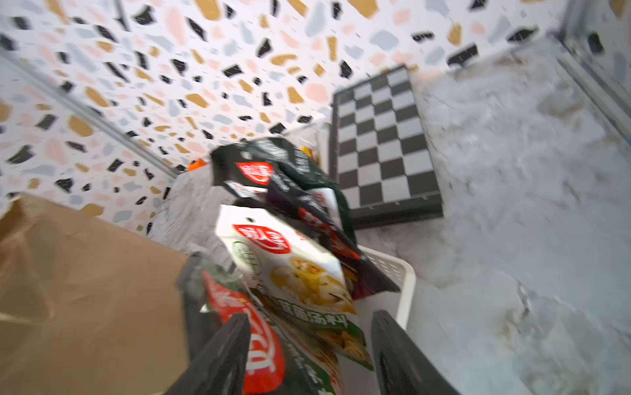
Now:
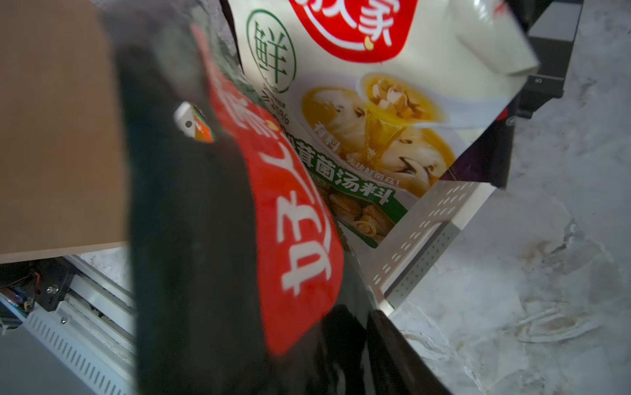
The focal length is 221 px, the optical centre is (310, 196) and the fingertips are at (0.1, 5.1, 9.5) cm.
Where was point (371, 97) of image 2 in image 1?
[296, 267]
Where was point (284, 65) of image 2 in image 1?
[254, 261]
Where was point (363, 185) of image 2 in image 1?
[325, 317]
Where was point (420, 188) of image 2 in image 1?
[352, 309]
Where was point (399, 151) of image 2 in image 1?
[325, 290]
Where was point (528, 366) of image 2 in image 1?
out of view
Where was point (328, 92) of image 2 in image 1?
[278, 269]
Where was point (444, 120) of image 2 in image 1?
[328, 270]
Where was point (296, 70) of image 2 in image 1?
[260, 262]
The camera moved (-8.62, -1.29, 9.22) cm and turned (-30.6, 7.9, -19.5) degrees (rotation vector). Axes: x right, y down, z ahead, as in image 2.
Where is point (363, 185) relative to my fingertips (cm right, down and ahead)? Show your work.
In image 1: (325, 317)
Lens distortion: small
With the camera's turn undone = (325, 317) rotated by (30.6, -7.9, 19.5) degrees = (277, 184)
Parallax in x = 277 - 363 = -86 px
Pixels from centre = 277 - 310 = -33 px
Depth = (focal length * move right - pixels from centre * move ahead) / parallax = (221 * (-8.62) - (-33) * 9.22) / (-86) = (-1905.02 - (-304.26)) / (-86) = -1600.76 / (-86) = 18.6 cm
Right of the camera = (x - centre x) * depth / focal length = (363 - 310) * 18.6 / 221 = 4.5 cm
Down from the camera = (y - centre y) * depth / focal length = (185 - 196) * 18.6 / 221 = -0.9 cm
From the fingertips = (right, down, depth) - fingertips = (4.5, -0.9, 18.6) - (0.1, 5.1, 9.5) = (4.4, -6.0, 9.1) cm
Between the fingers? no
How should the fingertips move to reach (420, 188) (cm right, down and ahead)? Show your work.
In image 1: (352, 309)
Lens distortion: small
With the camera's turn undone = (352, 309) rotated by (30.6, -7.9, 19.5) degrees = (302, 185)
Parallax in x = 302 - 420 = -118 px
Pixels from centre = 302 - 310 = -8 px
Depth = (focal length * move right - pixels from centre * move ahead) / parallax = (221 * (-8.62) - (-8) * 9.22) / (-118) = (-1905.02 - (-73.76)) / (-118) = -1831.26 / (-118) = 15.5 cm
Right of the camera = (x - centre x) * depth / focal length = (420 - 310) * 15.5 / 221 = 7.7 cm
Down from the camera = (y - centre y) * depth / focal length = (188 - 196) * 15.5 / 221 = -0.6 cm
From the fingertips = (right, down, depth) - fingertips = (7.7, -0.6, 15.5) - (0.1, 5.1, 9.5) = (7.6, -5.7, 6.0) cm
Between the fingers? no
